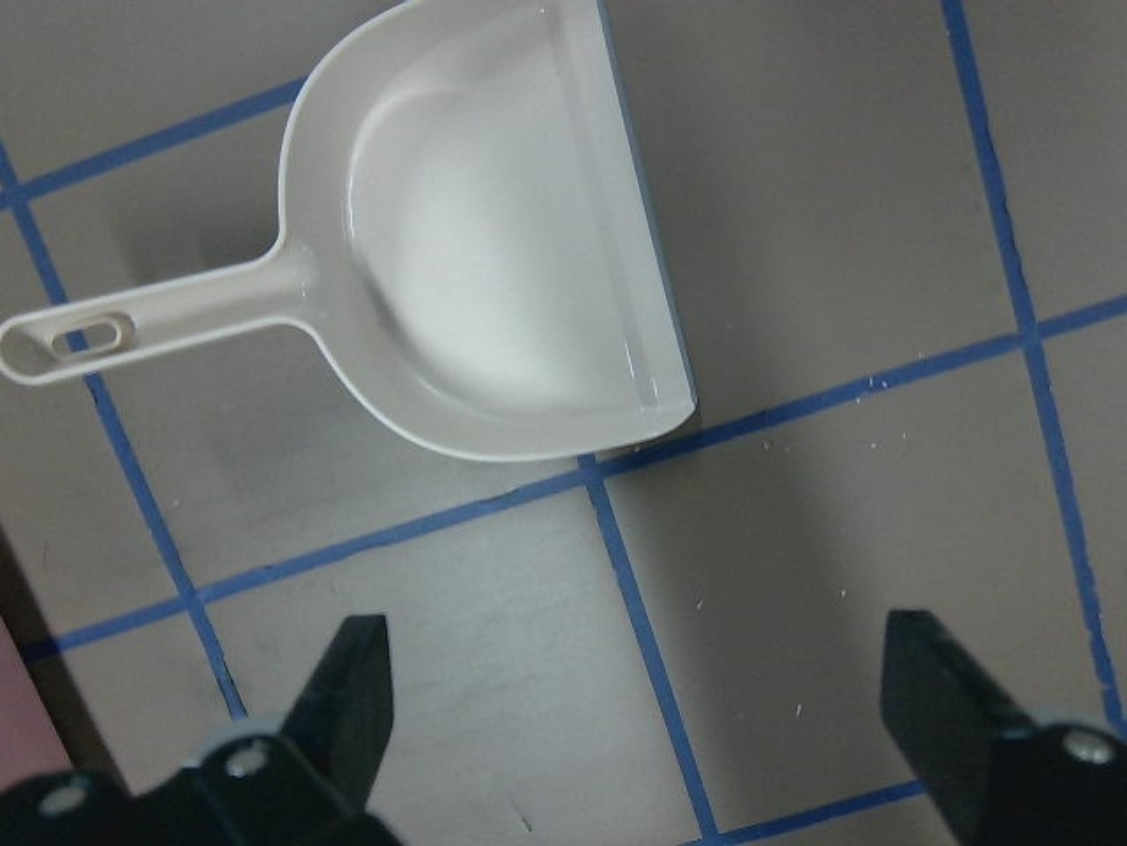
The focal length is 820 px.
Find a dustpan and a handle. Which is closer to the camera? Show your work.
Dustpan: pixel (464, 256), depth: about 42.0 cm
Handle: pixel (76, 339), depth: about 37.3 cm
Comparison: 37.3 < 42.0
Answer: handle
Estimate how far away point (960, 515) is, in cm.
44.4
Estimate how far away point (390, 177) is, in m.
0.414
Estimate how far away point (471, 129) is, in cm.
41.0
